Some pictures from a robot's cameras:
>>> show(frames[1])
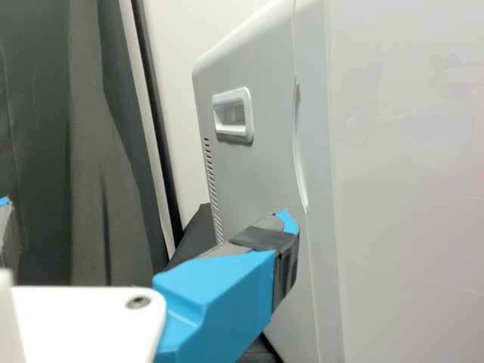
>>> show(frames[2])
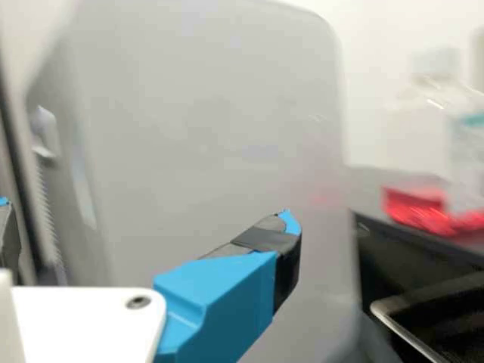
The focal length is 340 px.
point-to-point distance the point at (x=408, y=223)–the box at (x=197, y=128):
0.218 m
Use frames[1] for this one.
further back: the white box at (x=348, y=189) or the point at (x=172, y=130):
The point at (x=172, y=130)
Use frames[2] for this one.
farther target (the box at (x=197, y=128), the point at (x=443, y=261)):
The point at (x=443, y=261)
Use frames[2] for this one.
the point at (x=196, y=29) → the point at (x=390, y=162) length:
0.216 m
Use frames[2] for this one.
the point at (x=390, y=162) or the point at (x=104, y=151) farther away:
The point at (x=390, y=162)
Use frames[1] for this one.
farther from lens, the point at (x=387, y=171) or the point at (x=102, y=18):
The point at (x=102, y=18)
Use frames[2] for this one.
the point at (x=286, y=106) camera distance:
0.301 m
